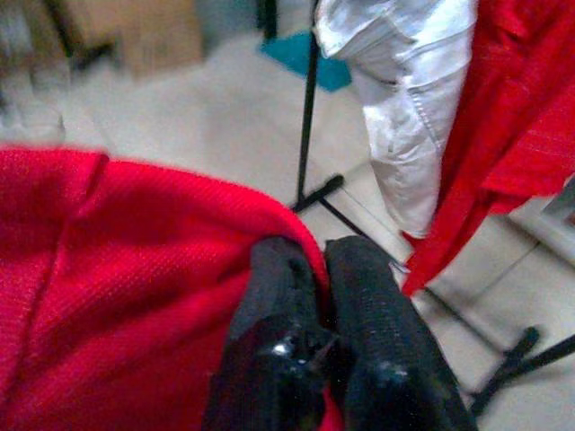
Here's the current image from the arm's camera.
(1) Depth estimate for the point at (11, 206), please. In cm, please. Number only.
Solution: 7.4
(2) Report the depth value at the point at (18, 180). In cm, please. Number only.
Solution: 7.2
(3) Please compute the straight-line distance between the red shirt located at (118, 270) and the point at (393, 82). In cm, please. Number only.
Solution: 46.4
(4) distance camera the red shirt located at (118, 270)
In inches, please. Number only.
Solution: 3.3
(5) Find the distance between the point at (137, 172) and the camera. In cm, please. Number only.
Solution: 7.9
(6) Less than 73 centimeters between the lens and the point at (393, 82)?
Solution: yes
